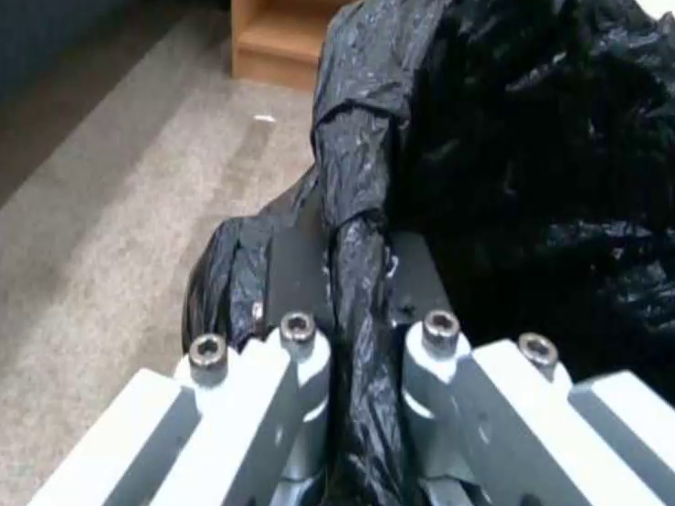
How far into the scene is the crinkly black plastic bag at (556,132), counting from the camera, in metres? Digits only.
0.181

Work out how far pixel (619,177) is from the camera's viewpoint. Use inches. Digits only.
7.6

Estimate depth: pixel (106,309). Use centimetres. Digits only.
55.2

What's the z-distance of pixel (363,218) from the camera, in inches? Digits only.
4.2

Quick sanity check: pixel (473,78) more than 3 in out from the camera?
Yes

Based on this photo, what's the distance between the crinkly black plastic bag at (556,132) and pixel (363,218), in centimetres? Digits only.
11.3

